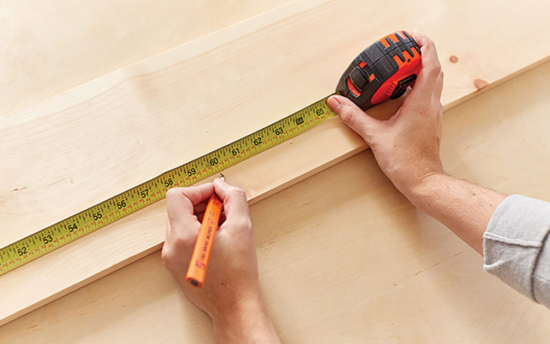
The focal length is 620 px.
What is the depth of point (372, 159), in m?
0.75
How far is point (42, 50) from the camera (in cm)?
76.3
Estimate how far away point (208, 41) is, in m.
0.76
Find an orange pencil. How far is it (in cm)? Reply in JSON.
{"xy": [204, 243], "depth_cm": 58.8}
